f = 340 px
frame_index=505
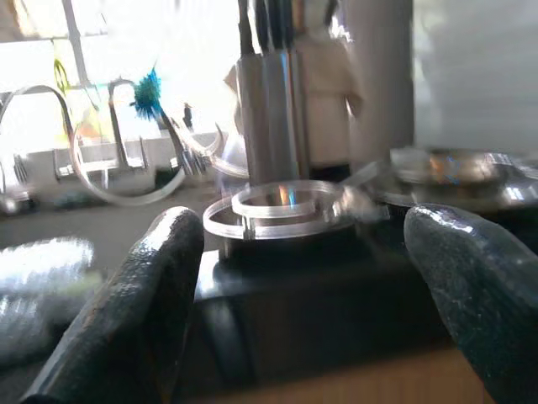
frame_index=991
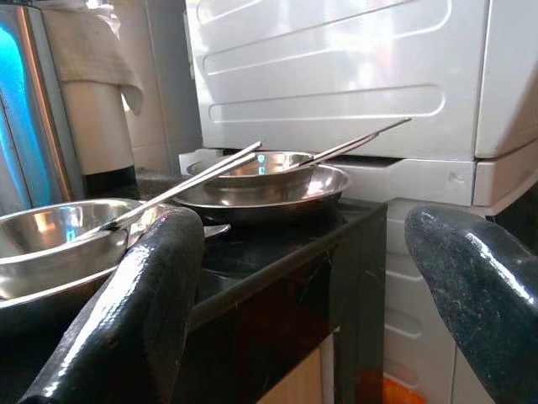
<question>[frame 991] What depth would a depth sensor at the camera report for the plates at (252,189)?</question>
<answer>Measured from the camera, the plates at (252,189) is 0.328 metres away.</answer>
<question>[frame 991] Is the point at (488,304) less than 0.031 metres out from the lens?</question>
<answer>no</answer>
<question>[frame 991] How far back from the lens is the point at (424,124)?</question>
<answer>Relative to the camera, the point at (424,124) sits at a depth of 0.378 metres.</answer>
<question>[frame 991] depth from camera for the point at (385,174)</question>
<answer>In camera coordinates, the point at (385,174) has a depth of 0.413 metres.</answer>
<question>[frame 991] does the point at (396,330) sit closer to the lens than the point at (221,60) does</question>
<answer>yes</answer>
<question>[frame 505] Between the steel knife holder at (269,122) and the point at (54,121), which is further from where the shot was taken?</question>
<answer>Out of the point at (54,121) and the steel knife holder at (269,122), the one further from the camera is the point at (54,121).</answer>
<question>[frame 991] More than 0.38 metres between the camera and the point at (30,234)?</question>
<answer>no</answer>
